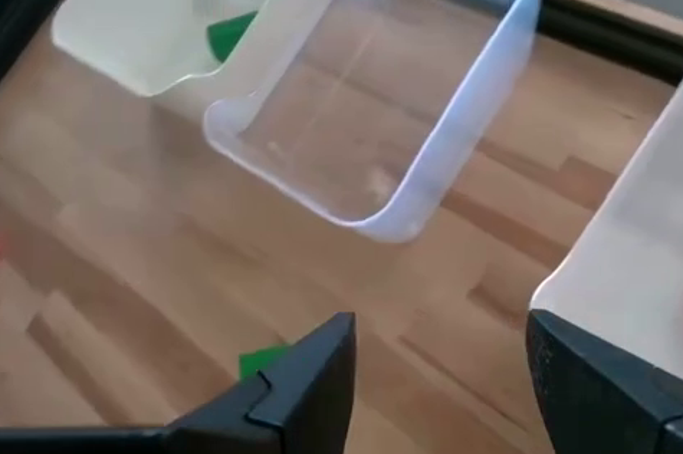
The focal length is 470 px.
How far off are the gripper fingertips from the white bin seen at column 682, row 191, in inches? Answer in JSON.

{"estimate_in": 9.2}

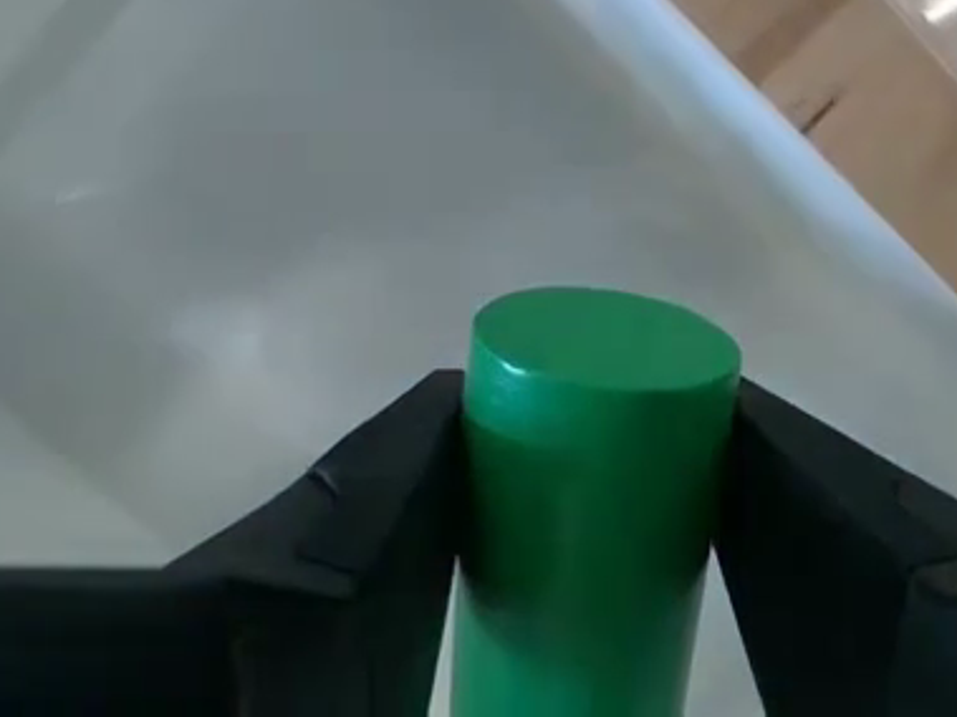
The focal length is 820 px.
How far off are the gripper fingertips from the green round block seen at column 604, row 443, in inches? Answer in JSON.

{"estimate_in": 1.1}

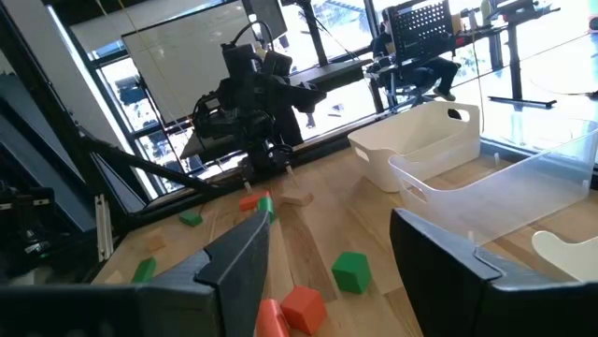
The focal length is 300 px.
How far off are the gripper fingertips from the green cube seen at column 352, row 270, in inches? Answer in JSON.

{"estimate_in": 9.0}

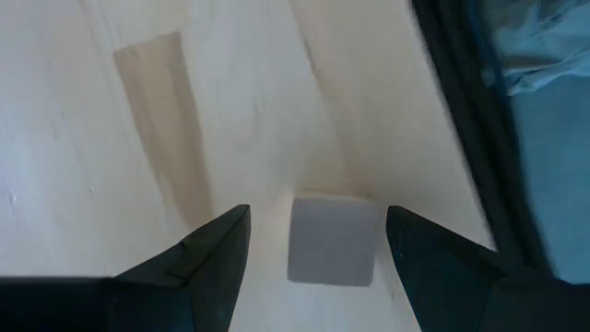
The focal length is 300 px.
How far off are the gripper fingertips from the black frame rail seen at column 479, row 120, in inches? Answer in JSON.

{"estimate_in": 3.5}

